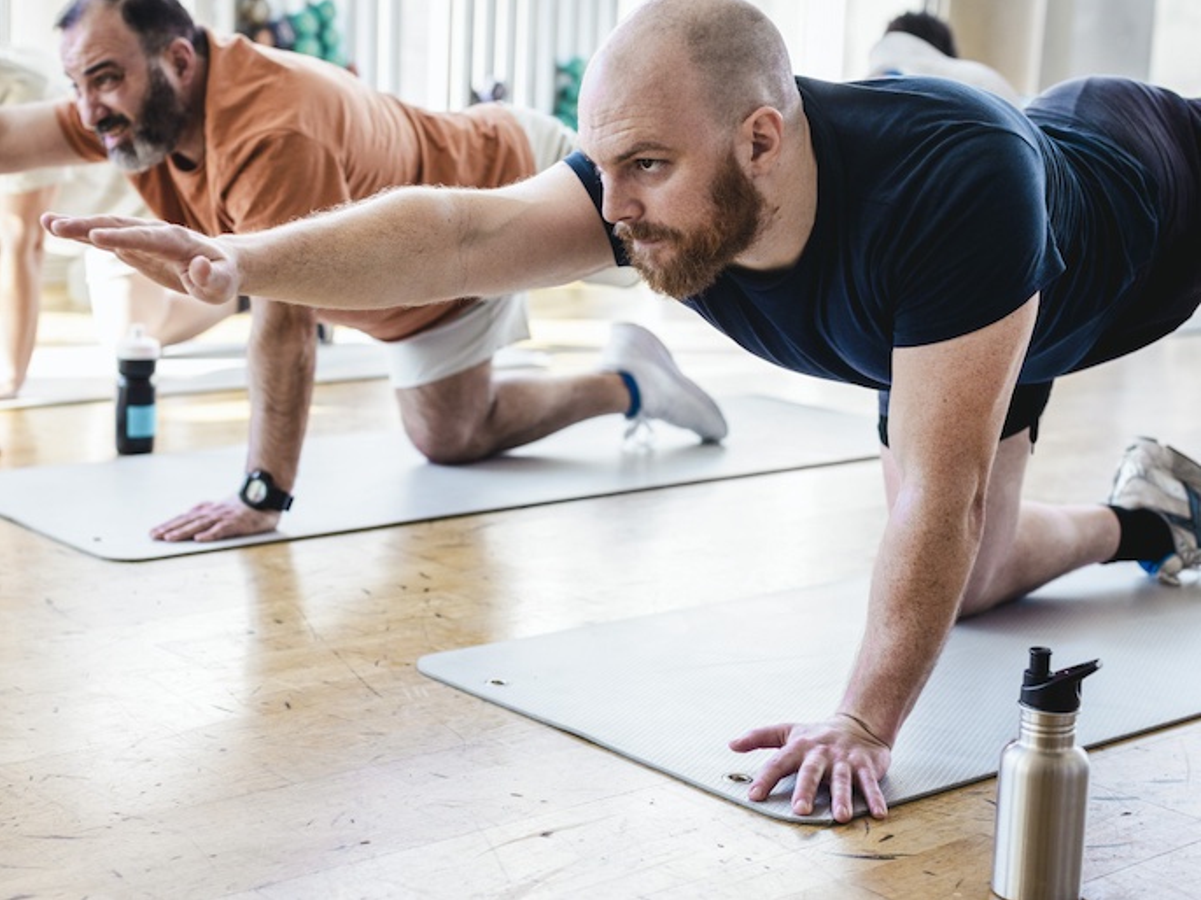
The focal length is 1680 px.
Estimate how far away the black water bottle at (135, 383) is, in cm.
323.4
